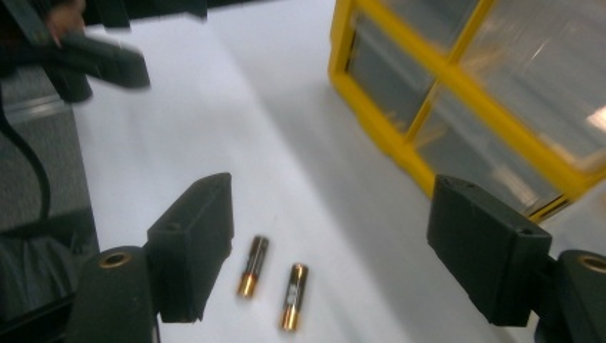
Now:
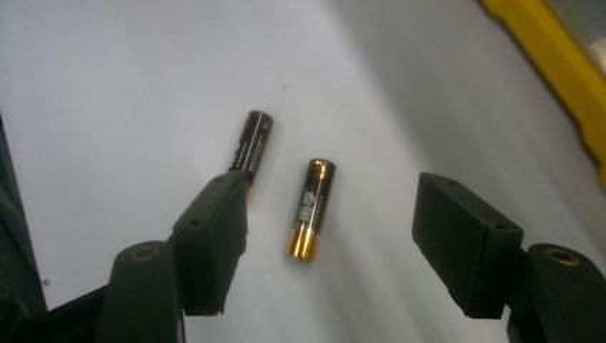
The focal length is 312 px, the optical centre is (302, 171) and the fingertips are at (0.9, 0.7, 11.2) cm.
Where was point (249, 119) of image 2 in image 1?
[254, 241]
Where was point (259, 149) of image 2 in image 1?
[261, 259]
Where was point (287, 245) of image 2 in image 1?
[280, 320]
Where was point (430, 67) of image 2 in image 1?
[366, 202]
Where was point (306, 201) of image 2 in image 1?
[291, 291]
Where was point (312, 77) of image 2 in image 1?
[292, 211]
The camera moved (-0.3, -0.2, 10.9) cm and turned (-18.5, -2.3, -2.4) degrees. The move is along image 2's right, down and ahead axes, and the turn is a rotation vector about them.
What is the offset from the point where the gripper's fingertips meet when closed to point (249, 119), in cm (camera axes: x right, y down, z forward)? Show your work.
In image 1: (254, 241)
Lens distortion: small
Without the rotation = (254, 241) rotated by (18.5, 2.3, 2.4) degrees = (267, 137)
Shift in x = 267 - 249 = 18 px
Pixels from centre = 267 - 302 = -35 px
Depth = (focal length × move right - pixels from centre × move ahead) / shift = (312 × (-0.3) - (-35) × 10.9) / 18 = (-93.6 - (-381.5)) / 18 = 287.9 / 18 = 16.0 cm
Right of the camera = (x - centre x) × depth / focal length = (249 - 302) × 16.0 / 312 = -2.7 cm
Down from the camera = (y - centre y) × depth / focal length = (119 - 171) × 16.0 / 312 = -2.7 cm
From the fingertips = (right, down, depth) - fingertips = (-2.7, -2.7, 16.0) - (0.9, 0.7, 11.2) = (-3.6, -3.4, 4.8) cm
Is that point where the fingertips would close? no
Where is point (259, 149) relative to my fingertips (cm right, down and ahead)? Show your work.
In image 1: (261, 259)
Lens distortion: small, but there's too little parallax to triangulate reliably
Depth ≈ 15.3 cm
Right of the camera = (x - centre x) × depth / focal length = (259 - 302) × 15.3 / 312 = -2.1 cm
Down from the camera = (y - centre y) × depth / focal length = (149 - 171) × 15.3 / 312 = -1.1 cm
From the fingertips = (right, down, depth) - fingertips = (-2.1, -1.1, 15.3) - (0.9, 0.7, 11.2) = (-3.0, -1.8, 4.1) cm
Is that point where the fingertips would close? no
